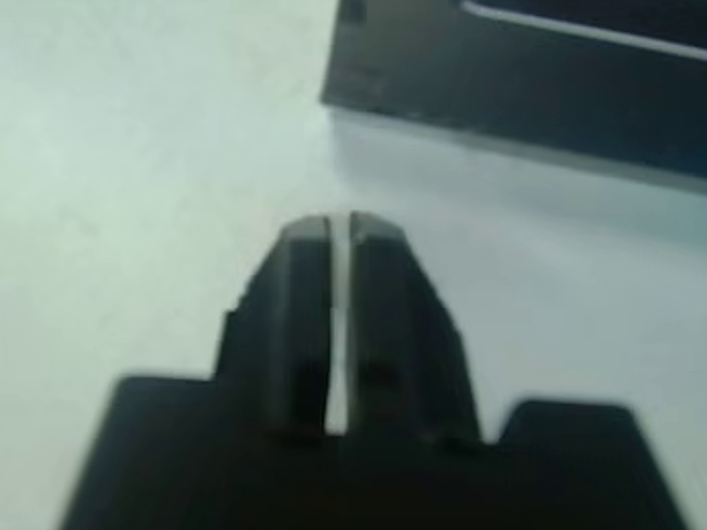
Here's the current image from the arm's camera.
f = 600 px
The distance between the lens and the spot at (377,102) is 100 mm.
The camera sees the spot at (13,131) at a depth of 129 mm.
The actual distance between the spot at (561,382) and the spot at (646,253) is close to 30 mm.
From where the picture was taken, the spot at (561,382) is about 124 mm away.
